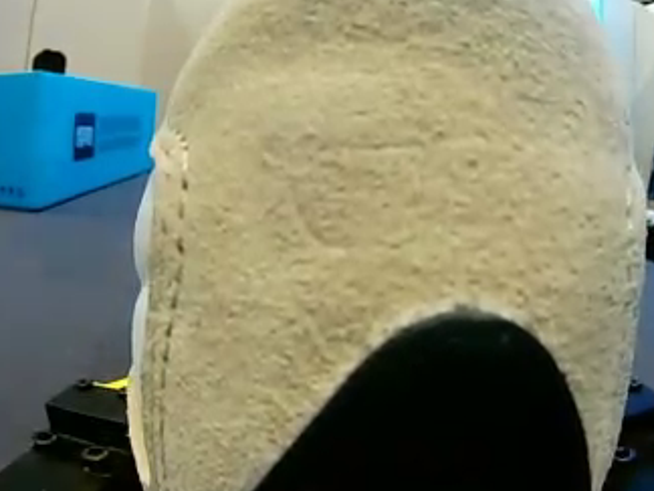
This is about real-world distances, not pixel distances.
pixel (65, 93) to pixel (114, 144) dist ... 15.4 cm
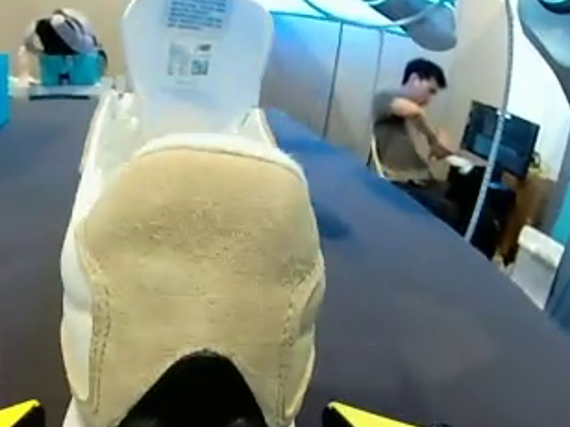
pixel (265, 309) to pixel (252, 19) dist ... 17.1 cm
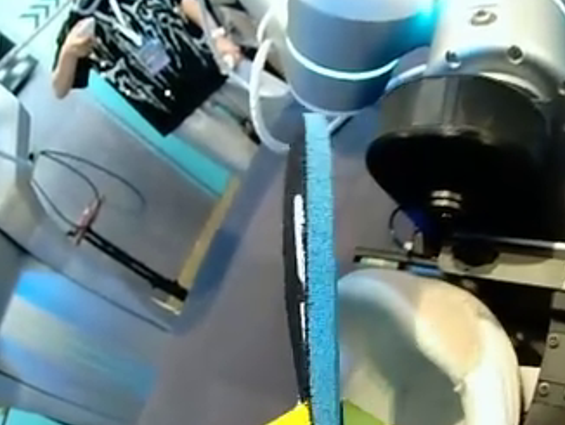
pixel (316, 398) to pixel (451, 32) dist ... 19.4 cm
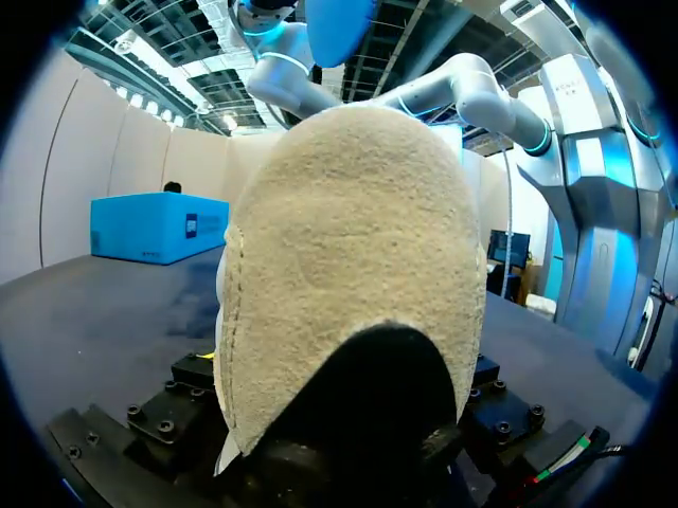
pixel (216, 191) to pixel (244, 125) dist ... 340.5 cm
